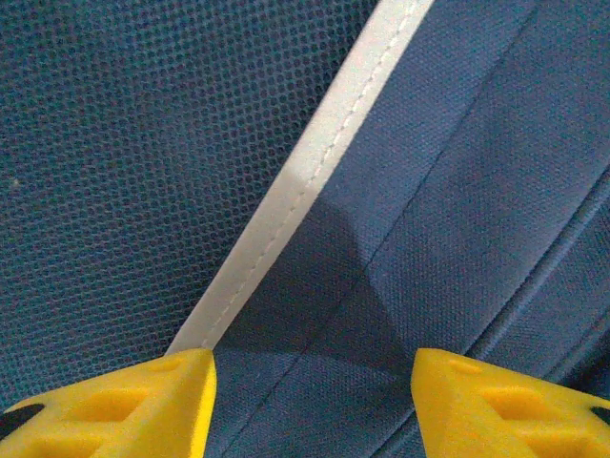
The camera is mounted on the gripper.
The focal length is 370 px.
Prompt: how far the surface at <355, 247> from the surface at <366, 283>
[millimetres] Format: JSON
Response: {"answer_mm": 10}

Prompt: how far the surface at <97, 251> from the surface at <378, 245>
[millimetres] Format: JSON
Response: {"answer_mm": 73}

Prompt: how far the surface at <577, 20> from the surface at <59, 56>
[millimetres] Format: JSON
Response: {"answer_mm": 122}

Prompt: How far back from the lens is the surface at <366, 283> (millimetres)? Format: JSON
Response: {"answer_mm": 95}

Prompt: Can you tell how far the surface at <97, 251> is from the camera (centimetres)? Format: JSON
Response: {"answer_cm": 9.8}

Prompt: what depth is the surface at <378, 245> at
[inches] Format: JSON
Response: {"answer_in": 3.6}

